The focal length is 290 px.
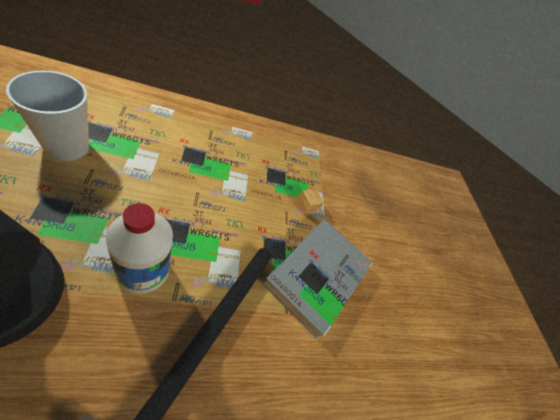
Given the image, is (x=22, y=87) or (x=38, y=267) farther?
(x=22, y=87)

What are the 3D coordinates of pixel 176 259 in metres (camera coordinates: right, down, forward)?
(-0.157, 0.075, 0.437)

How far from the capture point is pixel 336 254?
0.515 metres

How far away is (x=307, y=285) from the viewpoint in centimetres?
46.1

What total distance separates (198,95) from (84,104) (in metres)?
1.303

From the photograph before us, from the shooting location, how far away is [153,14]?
189.5 centimetres

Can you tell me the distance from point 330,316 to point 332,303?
21 mm

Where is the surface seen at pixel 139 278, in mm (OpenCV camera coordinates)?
(-170, 83, 350)

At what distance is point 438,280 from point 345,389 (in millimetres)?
320

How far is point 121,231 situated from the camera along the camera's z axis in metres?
0.306

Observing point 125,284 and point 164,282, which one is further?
point 164,282

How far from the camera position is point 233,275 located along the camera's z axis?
45.4 cm

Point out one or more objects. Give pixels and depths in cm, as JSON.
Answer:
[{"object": "cup", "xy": [52, 96], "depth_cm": 43.8}, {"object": "bottle", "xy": [140, 248], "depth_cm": 31.0}, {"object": "cube", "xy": [310, 201], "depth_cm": 54.9}, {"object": "book", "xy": [318, 277], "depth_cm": 47.6}]

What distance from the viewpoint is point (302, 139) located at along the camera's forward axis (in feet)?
2.303

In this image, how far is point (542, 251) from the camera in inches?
76.34

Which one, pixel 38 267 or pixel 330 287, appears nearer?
pixel 38 267

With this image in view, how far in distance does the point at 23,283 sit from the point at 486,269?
84.2 cm

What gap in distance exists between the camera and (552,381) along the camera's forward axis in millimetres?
558
